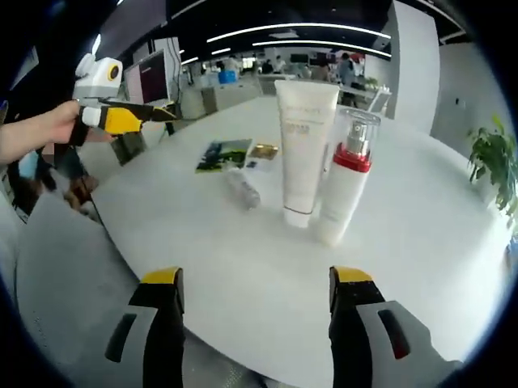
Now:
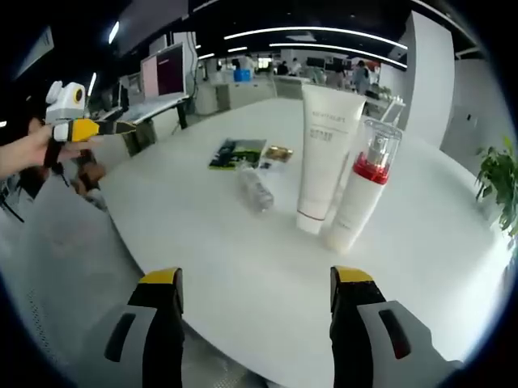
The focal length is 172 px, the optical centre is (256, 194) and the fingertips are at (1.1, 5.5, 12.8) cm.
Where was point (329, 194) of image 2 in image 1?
[312, 187]
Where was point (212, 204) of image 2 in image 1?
[201, 206]
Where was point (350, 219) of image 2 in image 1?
[336, 210]
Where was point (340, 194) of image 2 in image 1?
[323, 186]
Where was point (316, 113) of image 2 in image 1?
[290, 107]
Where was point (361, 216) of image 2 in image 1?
[347, 206]
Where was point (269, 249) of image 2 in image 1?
[258, 246]
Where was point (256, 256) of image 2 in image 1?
[246, 254]
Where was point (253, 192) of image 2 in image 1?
[240, 191]
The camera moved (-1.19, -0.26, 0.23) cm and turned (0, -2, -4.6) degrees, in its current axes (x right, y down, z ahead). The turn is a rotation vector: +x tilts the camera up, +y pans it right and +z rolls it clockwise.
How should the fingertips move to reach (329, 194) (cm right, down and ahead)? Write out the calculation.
Same point in image 1: (312, 187)
Lens distortion: too large to triangulate
Depth ≈ 18.5 cm
Right of the camera ≈ 8.4 cm
Down from the camera ≈ 0.0 cm
Offset = (right, down, depth) − fingertips = (8.4, 0.0, 18.5) − (1.1, 5.5, 12.8) = (7.3, -5.5, 5.7) cm
If I closed now, would that point be between the fingertips? no
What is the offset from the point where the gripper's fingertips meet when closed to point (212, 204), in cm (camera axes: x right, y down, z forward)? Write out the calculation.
Same point in image 1: (201, 206)
Lens distortion: small
Without the rotation = (201, 206) rotated by (0, 2, 4.6) degrees = (207, 202)
Parallax in x = 207 − 212 = -5 px, too small to triangulate
Depth ≈ 28.9 cm
Right of the camera = (x − centre x) × depth / focal length = (212 − 256) × 28.9 / 172 = -7.4 cm
Down from the camera = (y − centre y) × depth / focal length = (204 − 194) × 28.9 / 172 = 1.7 cm
Offset = (right, down, depth) − fingertips = (-7.4, 1.7, 28.9) − (1.1, 5.5, 12.8) = (-8.5, -3.8, 16.1) cm
If I closed now, would that point be between the fingertips? no
